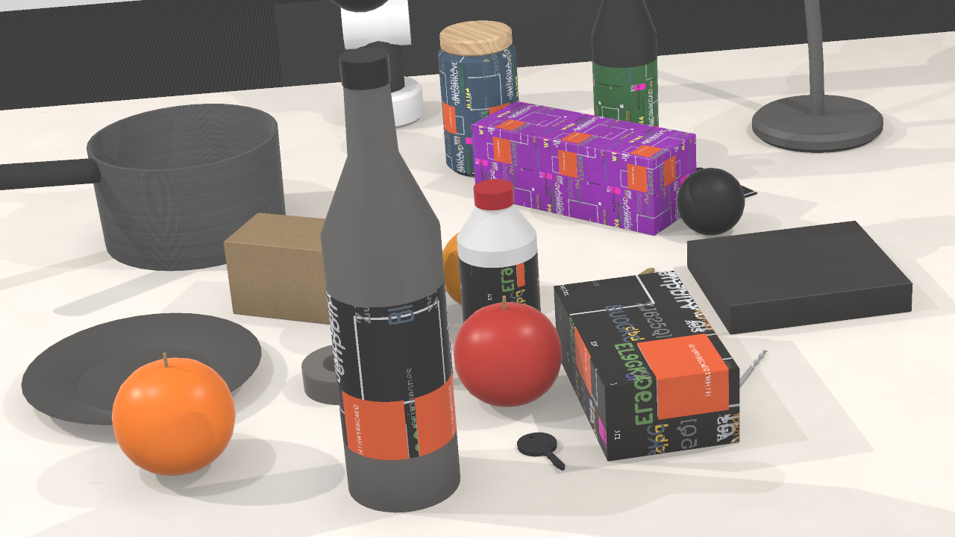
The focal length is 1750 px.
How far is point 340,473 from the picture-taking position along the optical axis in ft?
3.936

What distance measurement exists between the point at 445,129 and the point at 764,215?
1.060 feet

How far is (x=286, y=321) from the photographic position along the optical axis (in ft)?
4.663

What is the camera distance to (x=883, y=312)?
136.1cm

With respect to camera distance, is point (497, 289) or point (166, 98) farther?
point (166, 98)

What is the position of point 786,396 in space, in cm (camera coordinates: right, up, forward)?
(22.2, -9.2, 125.7)

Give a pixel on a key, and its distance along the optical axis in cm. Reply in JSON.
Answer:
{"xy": [540, 447], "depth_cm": 120.8}

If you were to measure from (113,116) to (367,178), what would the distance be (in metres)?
0.915

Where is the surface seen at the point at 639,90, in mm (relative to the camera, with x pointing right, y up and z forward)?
(148, 163, 1603)

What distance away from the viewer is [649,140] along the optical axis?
1.542m

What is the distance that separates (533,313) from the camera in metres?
1.250

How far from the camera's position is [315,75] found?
10.636ft

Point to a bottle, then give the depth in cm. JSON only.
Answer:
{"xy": [497, 251], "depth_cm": 129.7}

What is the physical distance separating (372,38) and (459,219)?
29.0 centimetres

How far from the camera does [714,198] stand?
1.487 metres

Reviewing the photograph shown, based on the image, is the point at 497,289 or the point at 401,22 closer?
the point at 497,289

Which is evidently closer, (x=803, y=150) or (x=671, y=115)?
(x=803, y=150)

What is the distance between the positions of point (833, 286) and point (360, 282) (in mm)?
443

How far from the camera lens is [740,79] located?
6.216 ft
